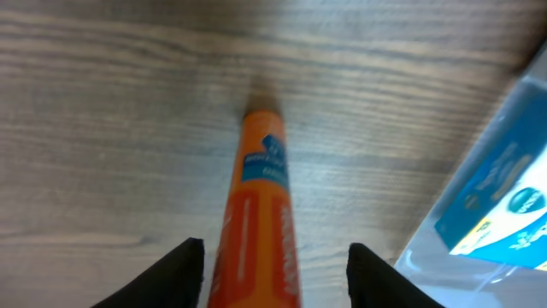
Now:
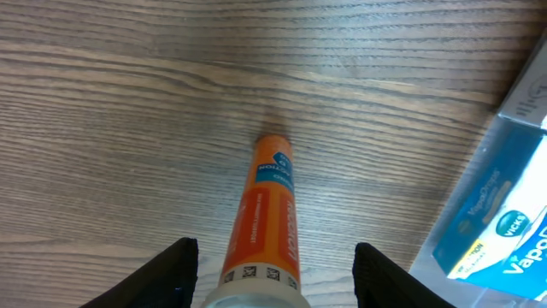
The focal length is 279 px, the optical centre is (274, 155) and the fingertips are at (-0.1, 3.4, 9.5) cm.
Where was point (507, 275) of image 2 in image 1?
[513, 250]
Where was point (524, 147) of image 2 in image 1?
out of view
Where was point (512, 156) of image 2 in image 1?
[532, 127]
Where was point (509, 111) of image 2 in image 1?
[537, 75]
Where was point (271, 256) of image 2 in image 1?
[264, 299]
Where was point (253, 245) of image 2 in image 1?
[240, 283]
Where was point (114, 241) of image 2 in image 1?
[94, 229]
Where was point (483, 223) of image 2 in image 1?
[493, 200]
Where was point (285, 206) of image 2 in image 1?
[279, 215]
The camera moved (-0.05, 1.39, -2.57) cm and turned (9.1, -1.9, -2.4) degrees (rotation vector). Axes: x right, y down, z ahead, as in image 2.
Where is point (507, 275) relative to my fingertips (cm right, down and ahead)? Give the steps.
In image 1: (513, 250)
Lens distortion: small
Corrected for the turn = (513, 250) rotated by (-9.1, 1.9, 2.4) degrees = (543, 318)
Disparity in y = 318 - 275 = 43 px
Pixels from centre = 318 - 155 = 163 px
Depth = (focal length * move down - pixels from centre * move ahead) / disparity = (279 * 1.39 - 163 * (-2.57)) / 43 = (387.81 - (-418.91)) / 43 = 806.72 / 43 = 18.8 cm
Right of the camera: about 15.9 cm
Down from the camera: about 8.3 cm
Offset = (right, down, depth) - fingertips = (15.9, 8.3, 18.8) - (-0.1, 3.4, 9.5) = (16.0, 4.9, 9.3) cm
Between the fingers? no
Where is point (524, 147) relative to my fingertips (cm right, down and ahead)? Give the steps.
In image 1: out of view, so can't triangulate
Estimated depth: about 16.7 cm
Right of the camera: about 15.2 cm
Down from the camera: about -0.5 cm
Offset = (right, down, depth) - fingertips = (15.2, -0.5, 16.7) - (-0.1, 3.4, 9.5) = (15.3, -3.9, 7.2) cm
Between the fingers? no
